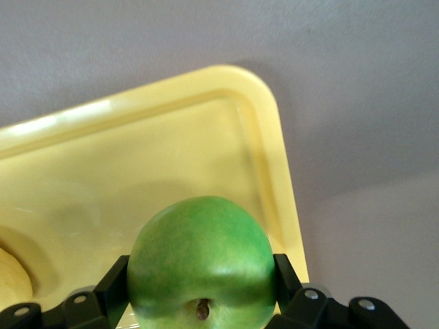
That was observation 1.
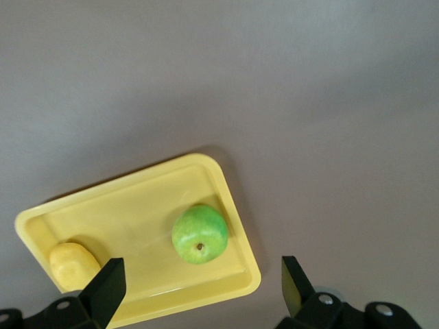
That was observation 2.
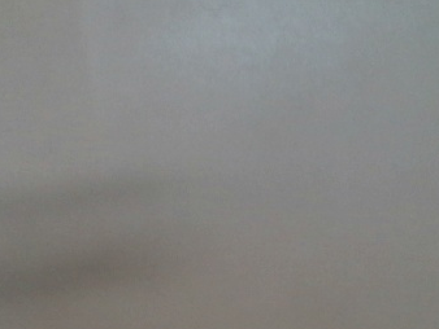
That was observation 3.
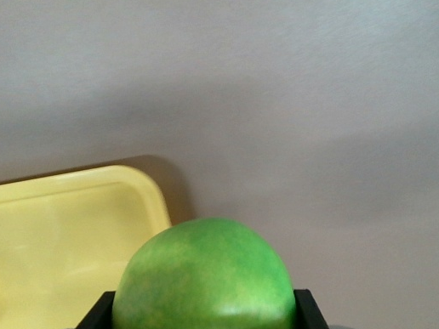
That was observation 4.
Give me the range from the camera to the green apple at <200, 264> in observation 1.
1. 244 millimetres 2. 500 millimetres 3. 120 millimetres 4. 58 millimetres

3.

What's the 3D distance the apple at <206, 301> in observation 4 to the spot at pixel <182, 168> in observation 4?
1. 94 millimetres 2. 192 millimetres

2.

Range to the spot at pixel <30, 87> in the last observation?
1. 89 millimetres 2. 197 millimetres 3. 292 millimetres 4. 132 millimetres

3.

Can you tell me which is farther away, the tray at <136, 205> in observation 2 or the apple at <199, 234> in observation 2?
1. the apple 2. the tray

2.

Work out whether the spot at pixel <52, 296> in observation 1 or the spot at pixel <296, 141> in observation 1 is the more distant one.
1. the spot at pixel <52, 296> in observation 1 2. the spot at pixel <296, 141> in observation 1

1.

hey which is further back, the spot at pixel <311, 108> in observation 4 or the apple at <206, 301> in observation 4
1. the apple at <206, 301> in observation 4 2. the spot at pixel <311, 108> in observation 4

2.

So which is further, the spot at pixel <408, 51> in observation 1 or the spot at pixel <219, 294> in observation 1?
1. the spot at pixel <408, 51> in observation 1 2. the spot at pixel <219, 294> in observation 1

1.

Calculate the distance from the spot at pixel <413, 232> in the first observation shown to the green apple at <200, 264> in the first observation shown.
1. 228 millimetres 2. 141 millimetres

1.

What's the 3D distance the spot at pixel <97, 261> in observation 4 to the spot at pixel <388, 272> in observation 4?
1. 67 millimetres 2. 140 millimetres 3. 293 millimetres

3.

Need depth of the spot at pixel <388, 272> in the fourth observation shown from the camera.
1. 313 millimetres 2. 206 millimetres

1.

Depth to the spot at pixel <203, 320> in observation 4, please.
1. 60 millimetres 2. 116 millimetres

2.

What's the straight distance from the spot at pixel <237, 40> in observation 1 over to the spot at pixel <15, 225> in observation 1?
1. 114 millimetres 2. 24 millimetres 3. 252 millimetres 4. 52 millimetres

3.

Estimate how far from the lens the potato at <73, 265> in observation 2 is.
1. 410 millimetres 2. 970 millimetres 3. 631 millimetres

1.

